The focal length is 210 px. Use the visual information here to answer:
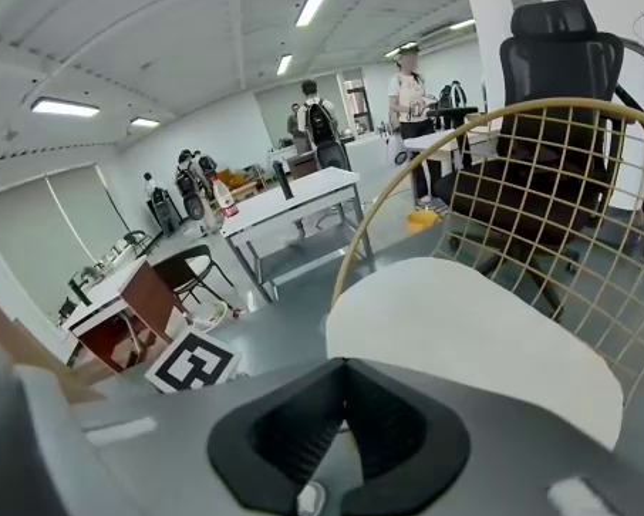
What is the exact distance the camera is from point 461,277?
31.5 centimetres

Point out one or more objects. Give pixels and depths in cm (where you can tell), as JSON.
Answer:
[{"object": "cushion", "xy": [471, 337], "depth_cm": 23.3}, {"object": "black office chair", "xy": [557, 53]}]

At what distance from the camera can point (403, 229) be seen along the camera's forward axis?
196.2 centimetres

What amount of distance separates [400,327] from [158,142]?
7521 mm

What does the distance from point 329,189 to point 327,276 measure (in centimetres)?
50.6

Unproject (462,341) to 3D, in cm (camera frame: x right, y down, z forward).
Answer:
(18.0, 11.0, 23.3)

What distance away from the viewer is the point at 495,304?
257mm

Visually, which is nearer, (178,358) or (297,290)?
(178,358)

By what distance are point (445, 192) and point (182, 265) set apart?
1.62 m

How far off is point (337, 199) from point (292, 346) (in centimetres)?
71.7

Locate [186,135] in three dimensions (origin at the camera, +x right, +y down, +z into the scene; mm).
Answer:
(-3857, -3388, 5122)

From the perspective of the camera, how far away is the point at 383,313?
0.993 feet

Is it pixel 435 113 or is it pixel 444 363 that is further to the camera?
pixel 435 113

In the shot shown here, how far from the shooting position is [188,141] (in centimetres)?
520.5

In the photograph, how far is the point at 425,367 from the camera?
22.3 centimetres

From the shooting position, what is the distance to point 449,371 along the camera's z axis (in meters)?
0.21

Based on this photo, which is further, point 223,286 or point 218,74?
point 218,74

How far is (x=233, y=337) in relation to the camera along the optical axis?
107.2 centimetres
